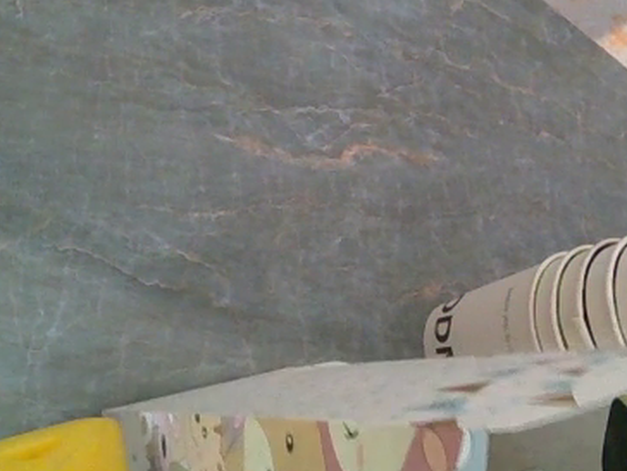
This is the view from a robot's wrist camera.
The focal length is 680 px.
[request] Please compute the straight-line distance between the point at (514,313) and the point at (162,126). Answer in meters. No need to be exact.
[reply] 0.23
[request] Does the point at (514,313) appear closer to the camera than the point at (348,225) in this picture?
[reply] Yes
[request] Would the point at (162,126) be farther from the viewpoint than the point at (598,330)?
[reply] Yes
